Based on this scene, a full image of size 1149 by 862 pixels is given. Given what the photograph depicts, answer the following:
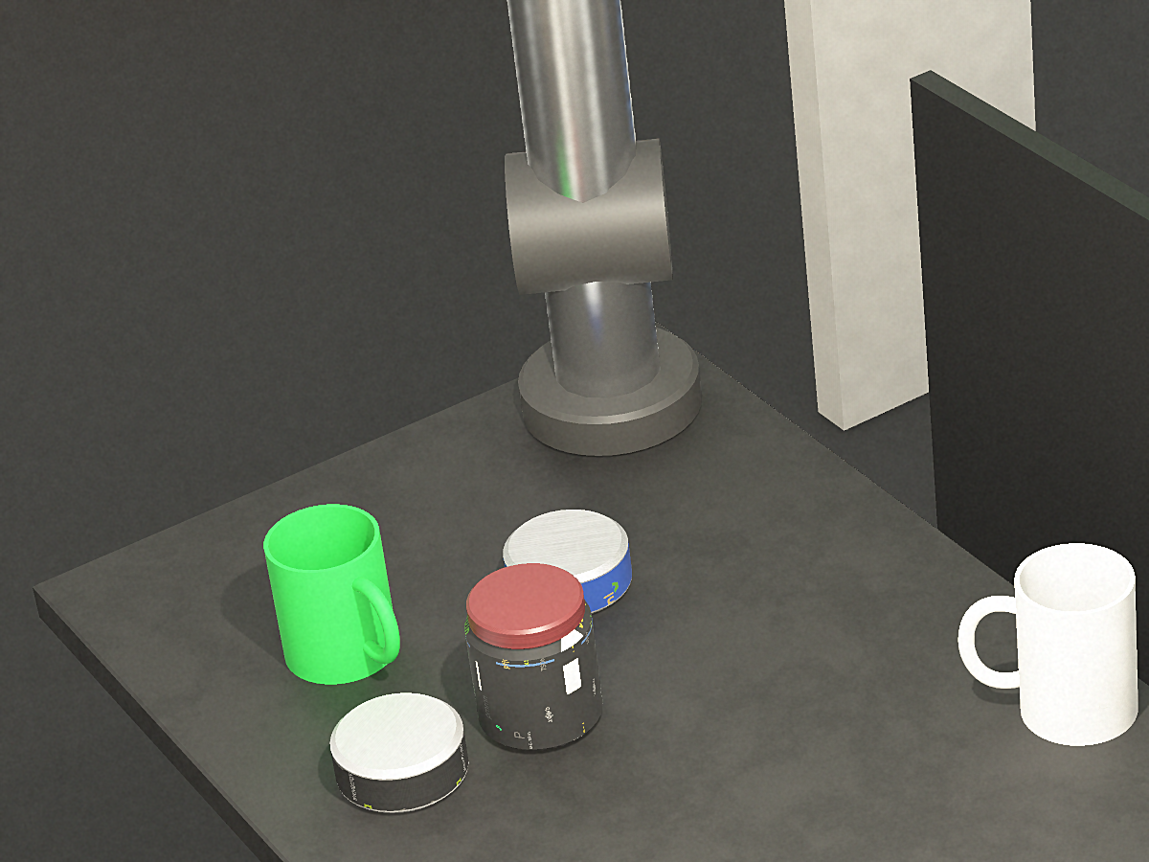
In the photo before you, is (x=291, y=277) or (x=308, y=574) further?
(x=291, y=277)

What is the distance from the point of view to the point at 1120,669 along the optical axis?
222.2 centimetres

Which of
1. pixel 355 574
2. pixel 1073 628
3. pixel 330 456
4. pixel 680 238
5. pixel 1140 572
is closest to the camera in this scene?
pixel 1073 628

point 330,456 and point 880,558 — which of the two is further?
point 330,456

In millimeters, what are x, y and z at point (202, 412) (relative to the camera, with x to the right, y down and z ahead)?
(-436, -22, 4220)

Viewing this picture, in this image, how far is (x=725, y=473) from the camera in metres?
2.533

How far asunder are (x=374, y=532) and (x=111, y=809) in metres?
1.347

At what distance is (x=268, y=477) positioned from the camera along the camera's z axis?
13.426 ft

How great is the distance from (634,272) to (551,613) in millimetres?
337

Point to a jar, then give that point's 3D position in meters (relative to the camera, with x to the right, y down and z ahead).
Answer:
(532, 657), at (-0.026, 0.141, 2.250)

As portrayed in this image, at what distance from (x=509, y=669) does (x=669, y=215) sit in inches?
89.42

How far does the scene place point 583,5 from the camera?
94.76 inches

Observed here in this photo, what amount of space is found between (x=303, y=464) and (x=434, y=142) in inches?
28.95

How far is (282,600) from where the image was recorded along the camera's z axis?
235.5cm

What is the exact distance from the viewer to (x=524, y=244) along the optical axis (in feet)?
8.146

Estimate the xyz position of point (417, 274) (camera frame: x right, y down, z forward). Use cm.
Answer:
(-19.2, -19.2, 442.8)

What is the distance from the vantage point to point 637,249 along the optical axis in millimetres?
2483

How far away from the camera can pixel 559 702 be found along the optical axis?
2.273m
